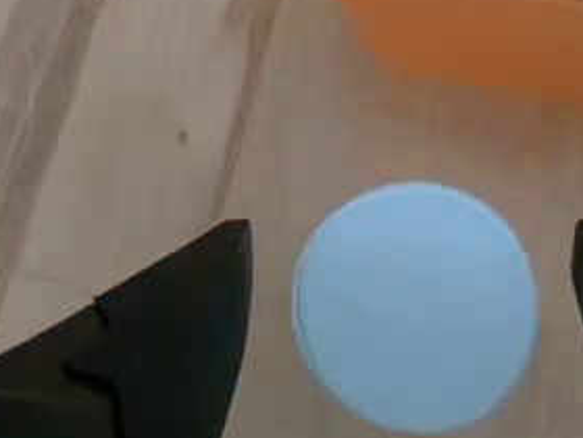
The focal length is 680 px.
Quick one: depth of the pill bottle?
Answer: 10.1 cm
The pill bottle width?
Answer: 3.7 cm
